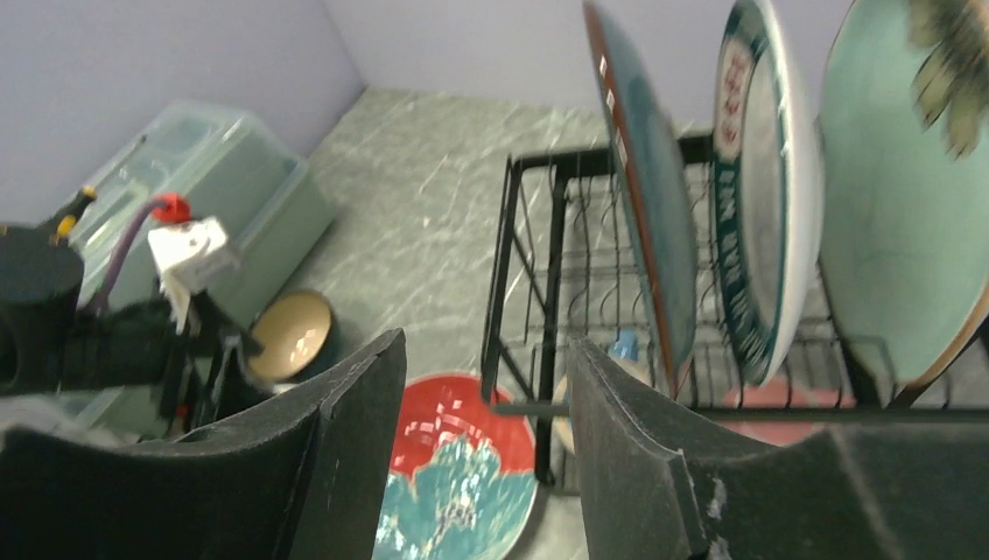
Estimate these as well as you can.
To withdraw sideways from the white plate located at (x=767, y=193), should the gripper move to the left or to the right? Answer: Left.
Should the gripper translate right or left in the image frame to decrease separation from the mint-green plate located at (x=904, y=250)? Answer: Right.
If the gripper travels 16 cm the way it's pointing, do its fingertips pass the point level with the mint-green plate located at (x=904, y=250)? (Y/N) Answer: Y.
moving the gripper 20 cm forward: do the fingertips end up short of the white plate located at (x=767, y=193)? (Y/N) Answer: N.
